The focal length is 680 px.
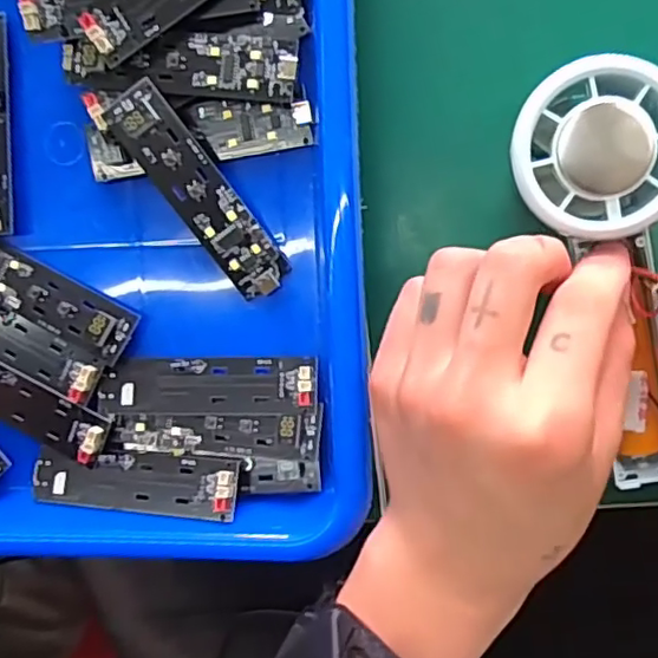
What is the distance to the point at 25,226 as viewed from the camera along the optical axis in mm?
297

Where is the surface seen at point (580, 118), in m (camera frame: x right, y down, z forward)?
(0.082, -0.068, 0.214)

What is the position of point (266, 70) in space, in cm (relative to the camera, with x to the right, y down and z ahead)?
(-2.3, -9.7, 25.5)

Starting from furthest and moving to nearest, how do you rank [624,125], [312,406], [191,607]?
[191,607] > [312,406] > [624,125]

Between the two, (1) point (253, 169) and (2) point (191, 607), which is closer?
(1) point (253, 169)

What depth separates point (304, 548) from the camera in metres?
0.259

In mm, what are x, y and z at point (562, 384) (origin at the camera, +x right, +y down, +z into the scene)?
(67, 16, 190)

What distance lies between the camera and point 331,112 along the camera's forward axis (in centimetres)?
24.5

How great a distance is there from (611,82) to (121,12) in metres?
0.180

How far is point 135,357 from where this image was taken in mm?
287

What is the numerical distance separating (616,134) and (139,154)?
0.175m

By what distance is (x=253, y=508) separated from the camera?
0.275 metres

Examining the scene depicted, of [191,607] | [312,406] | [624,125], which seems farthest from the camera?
[191,607]

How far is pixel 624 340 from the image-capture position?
22.2 centimetres

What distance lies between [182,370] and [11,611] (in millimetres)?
393

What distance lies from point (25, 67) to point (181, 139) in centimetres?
8.2

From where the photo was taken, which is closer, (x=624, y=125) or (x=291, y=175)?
(x=624, y=125)

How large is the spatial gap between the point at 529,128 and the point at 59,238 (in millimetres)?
198

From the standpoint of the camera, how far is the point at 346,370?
25.1cm

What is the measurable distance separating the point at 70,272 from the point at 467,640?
0.701 feet

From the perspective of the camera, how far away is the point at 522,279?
0.195 meters

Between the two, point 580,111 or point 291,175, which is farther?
point 291,175

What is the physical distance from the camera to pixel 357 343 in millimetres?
251
